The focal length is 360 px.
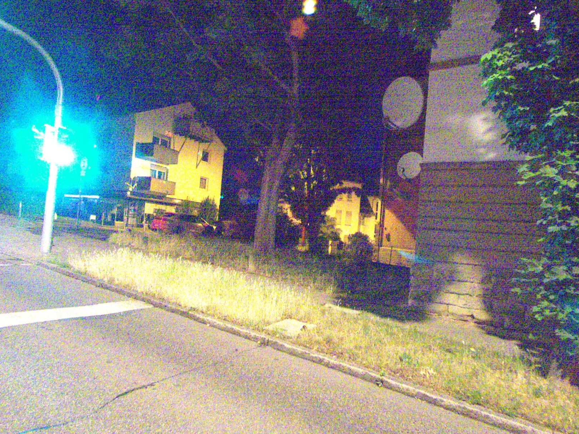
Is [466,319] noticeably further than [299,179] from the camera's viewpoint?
No

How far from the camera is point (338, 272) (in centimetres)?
1092

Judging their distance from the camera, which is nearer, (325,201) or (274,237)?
(274,237)

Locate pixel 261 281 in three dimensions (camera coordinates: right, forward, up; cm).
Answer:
(-62, 776, -136)

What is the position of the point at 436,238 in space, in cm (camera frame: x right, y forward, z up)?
(292, 711, -41)

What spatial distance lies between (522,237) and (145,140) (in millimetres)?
29702

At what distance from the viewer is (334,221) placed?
37641mm

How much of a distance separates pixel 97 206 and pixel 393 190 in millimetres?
25371

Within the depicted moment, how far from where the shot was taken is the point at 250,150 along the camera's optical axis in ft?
74.9

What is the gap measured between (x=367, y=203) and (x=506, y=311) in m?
38.6

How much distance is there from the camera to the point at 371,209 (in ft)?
144

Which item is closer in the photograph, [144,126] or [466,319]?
[466,319]

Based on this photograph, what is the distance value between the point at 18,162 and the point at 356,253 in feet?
139

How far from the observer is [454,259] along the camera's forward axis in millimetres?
6910

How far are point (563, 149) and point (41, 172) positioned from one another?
43.9 meters

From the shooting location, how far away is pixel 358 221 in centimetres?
4259

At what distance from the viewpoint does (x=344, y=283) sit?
951cm

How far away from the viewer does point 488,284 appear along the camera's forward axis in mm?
6544

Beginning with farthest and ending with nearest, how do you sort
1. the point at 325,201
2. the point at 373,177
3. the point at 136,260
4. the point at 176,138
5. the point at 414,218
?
the point at 373,177
the point at 176,138
the point at 325,201
the point at 414,218
the point at 136,260

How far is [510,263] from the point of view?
21.1ft

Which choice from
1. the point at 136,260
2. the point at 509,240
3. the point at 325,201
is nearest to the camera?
the point at 509,240

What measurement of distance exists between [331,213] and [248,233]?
22.3 meters

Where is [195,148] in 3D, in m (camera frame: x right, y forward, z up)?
(-9.21, 35.08, 6.47)
